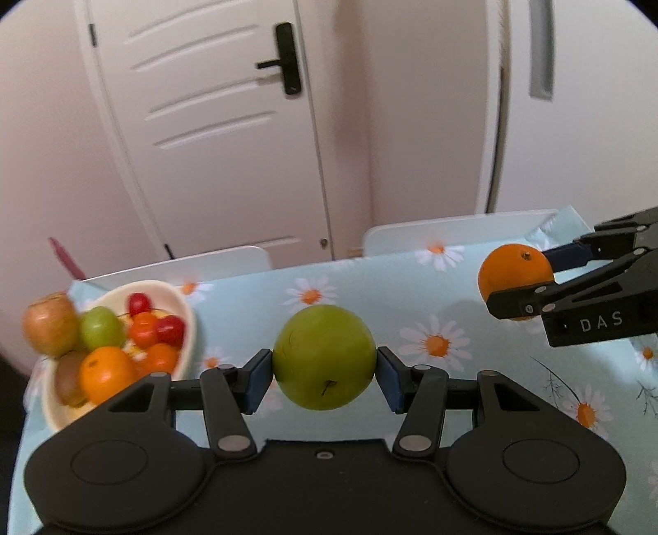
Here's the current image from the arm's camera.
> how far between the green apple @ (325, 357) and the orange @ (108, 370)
20.0 centimetres.
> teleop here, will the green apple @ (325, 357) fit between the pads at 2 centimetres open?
No.
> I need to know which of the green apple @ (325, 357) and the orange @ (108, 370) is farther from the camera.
The orange.
